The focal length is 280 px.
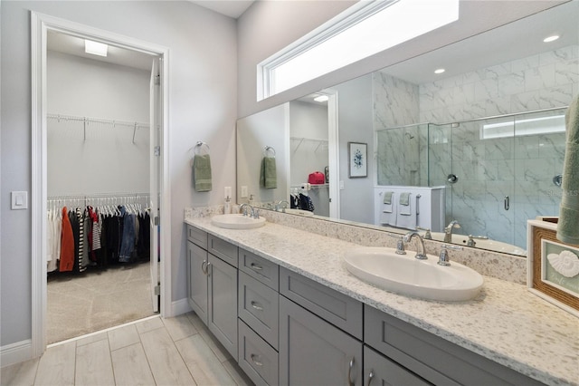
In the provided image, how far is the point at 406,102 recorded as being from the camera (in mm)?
1458

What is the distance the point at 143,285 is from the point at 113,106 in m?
2.50

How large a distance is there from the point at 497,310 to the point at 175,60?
2.74 metres

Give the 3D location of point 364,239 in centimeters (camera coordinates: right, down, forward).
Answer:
(44, 27, 162)

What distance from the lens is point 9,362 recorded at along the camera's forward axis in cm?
180

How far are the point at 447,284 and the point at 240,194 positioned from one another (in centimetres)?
205

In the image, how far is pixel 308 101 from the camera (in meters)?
2.01

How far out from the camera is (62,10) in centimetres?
196

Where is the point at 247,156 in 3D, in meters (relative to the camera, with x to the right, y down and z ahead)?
(-0.41, -0.36, 2.69)

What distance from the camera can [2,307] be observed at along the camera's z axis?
1.80 m

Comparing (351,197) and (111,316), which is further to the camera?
(111,316)

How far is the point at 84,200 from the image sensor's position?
11.9ft

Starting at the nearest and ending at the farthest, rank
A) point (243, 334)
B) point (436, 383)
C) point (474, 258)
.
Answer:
point (436, 383) < point (474, 258) < point (243, 334)

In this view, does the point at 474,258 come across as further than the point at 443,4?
No

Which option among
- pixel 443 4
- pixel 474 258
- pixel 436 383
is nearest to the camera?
pixel 436 383

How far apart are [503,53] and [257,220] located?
5.85ft

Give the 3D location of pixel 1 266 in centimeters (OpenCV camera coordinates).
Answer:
(-188, 48, 180)

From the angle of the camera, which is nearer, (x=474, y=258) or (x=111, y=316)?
(x=474, y=258)

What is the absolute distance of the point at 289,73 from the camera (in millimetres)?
2439

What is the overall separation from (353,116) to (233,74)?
1.59 meters

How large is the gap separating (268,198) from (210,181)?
0.56 m

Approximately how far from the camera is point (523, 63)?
41.7 inches

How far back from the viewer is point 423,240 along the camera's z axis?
1.28 m
